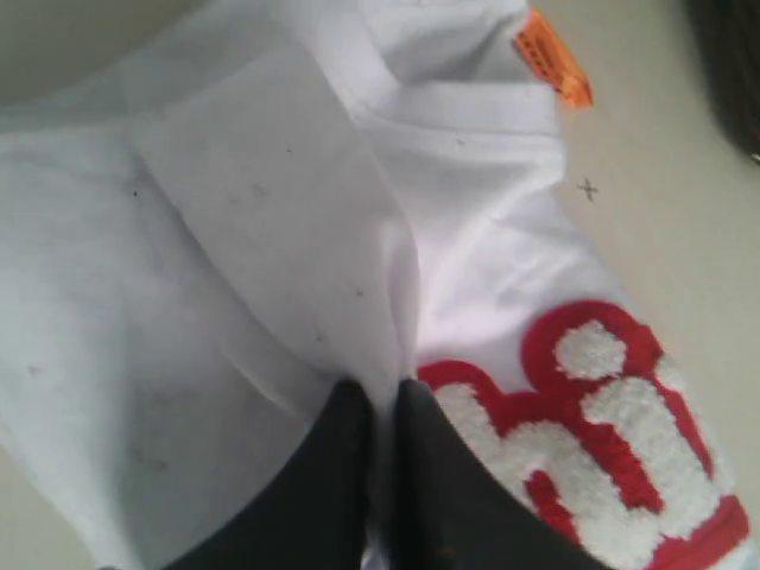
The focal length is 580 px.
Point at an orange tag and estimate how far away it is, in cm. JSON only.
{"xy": [542, 46], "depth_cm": 25.3}
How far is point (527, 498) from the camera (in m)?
0.17
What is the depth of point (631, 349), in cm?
19.4
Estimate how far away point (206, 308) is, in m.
0.17
